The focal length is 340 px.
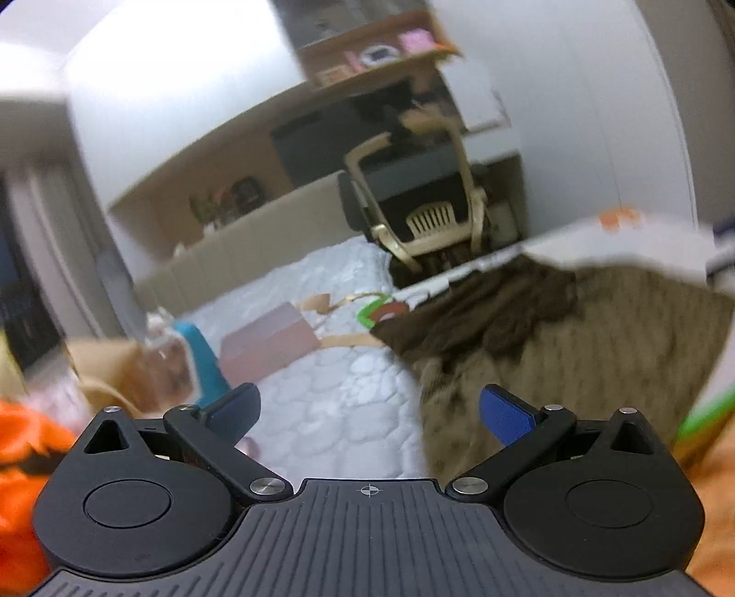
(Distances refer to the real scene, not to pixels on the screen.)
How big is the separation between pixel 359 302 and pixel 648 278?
0.589 meters

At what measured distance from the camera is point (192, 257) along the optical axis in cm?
169.7

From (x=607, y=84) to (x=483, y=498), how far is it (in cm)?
122.5

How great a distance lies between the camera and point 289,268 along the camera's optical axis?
1547 millimetres

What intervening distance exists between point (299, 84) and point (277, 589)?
187.1 centimetres

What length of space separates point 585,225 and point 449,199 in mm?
786

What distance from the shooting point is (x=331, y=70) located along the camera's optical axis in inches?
70.38

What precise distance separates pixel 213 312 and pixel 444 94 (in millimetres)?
1770

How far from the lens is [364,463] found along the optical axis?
1.091ft

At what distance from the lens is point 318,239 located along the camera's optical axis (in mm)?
1672

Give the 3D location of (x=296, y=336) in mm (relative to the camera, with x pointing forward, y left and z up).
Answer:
(637, 137, -62)

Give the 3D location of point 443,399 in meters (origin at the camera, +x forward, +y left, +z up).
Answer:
(0.325, -0.074, -0.095)

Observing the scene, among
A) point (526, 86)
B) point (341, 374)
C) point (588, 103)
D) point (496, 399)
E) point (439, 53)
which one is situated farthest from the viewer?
point (439, 53)

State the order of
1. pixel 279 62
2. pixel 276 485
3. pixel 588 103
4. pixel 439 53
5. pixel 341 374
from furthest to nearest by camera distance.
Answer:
pixel 439 53 → pixel 279 62 → pixel 588 103 → pixel 341 374 → pixel 276 485

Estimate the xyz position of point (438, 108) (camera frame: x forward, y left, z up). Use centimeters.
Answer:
(195.0, -46.6, 129.0)

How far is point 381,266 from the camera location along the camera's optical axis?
1090 millimetres

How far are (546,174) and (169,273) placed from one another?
2099 mm

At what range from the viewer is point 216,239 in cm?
167.0

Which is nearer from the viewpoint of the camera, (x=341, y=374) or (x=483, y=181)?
(x=341, y=374)

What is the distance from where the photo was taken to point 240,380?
0.605m

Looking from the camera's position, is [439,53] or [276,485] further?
[439,53]

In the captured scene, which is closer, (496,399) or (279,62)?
(496,399)

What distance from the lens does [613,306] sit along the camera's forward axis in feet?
1.097
